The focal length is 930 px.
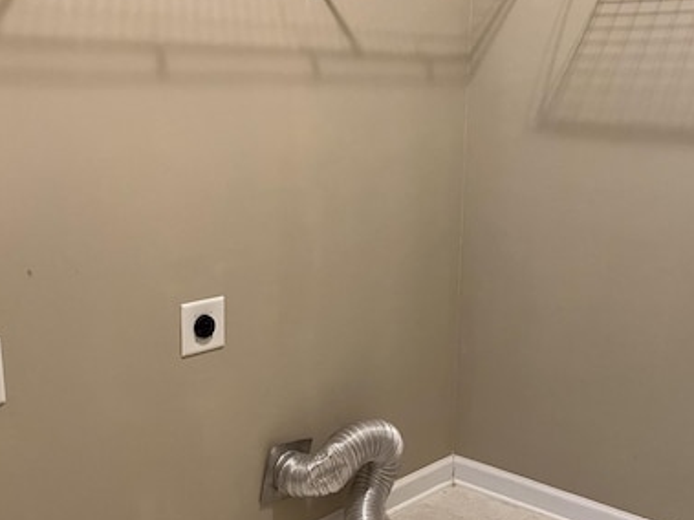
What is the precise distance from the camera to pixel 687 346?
2.25 meters

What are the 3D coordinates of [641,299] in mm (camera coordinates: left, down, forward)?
(-749, 100, 2309)

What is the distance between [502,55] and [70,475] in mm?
1510

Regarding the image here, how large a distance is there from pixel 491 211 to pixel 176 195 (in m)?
1.00

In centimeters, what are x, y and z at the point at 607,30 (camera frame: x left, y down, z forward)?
(-65, -57, 227)

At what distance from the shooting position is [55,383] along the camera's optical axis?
5.87ft

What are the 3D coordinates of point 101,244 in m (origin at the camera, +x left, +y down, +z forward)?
(0.47, -0.03, 1.81)

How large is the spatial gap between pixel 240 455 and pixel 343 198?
656 millimetres

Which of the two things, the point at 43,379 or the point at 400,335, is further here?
the point at 400,335

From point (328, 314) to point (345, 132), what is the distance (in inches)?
17.6

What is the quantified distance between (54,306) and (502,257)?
4.19ft

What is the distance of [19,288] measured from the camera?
5.59ft

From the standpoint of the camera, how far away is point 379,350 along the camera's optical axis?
2.46 m

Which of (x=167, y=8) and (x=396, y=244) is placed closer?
(x=167, y=8)

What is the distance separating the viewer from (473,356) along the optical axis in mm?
2693

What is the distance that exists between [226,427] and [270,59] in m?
0.83

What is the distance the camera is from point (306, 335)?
2256 millimetres

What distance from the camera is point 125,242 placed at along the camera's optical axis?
6.05 feet

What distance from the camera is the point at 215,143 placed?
1.96 metres

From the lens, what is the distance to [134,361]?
6.25 ft
